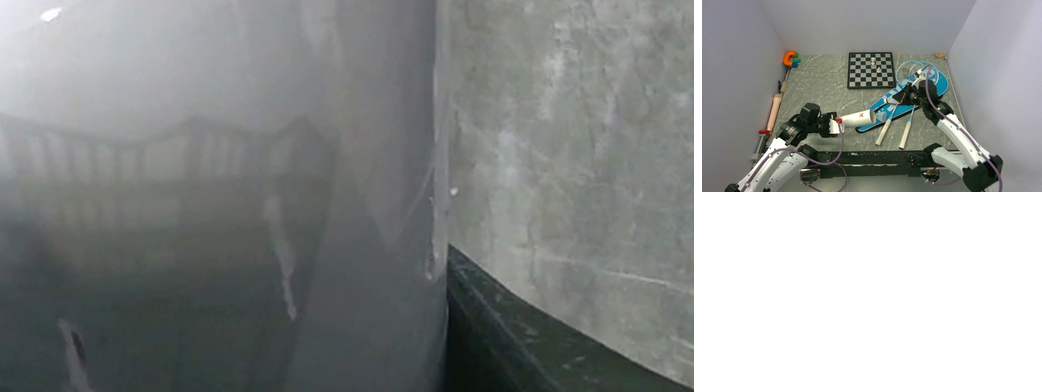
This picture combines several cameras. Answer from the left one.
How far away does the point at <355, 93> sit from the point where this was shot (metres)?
0.075 m

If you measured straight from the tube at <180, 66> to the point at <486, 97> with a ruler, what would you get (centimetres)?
21.3 cm

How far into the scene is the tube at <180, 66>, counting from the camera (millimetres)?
67 mm

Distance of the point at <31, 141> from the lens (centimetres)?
6.9 cm

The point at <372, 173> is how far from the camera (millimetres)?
80 mm

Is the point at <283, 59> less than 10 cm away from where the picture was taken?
yes

